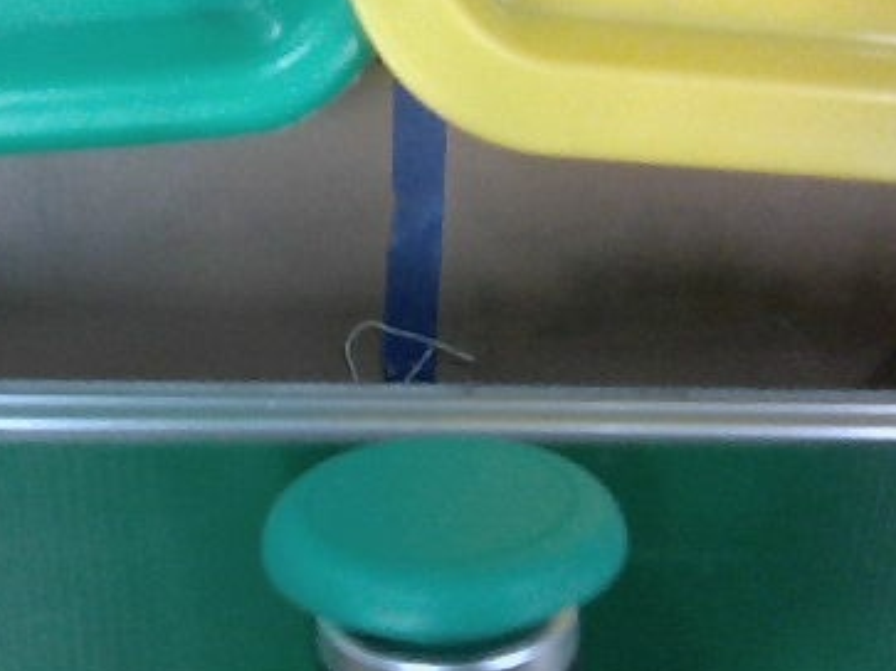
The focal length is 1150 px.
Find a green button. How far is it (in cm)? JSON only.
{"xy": [430, 543], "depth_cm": 13.2}
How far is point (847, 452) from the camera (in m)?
0.159
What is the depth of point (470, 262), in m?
0.219
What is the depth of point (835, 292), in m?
0.223
